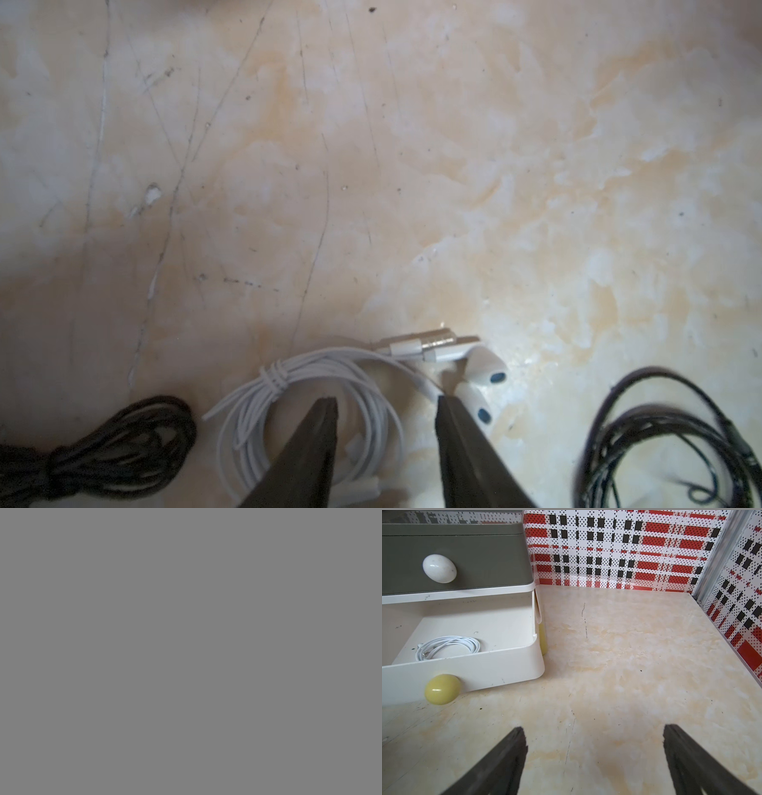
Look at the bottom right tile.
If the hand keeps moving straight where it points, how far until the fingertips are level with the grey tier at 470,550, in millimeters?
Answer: That'd be 163 mm.
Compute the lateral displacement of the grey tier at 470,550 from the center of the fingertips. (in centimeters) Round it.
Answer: Best guess: 15 cm left.
